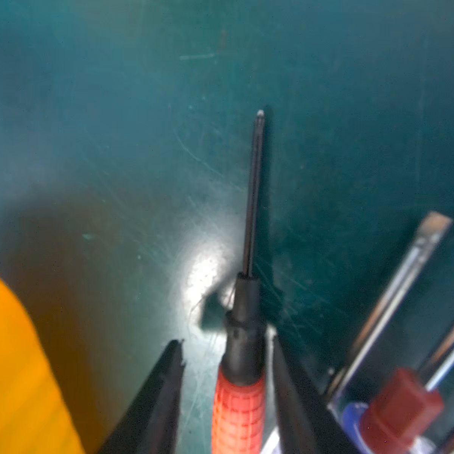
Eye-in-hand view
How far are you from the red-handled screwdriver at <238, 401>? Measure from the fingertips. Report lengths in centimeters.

1.2

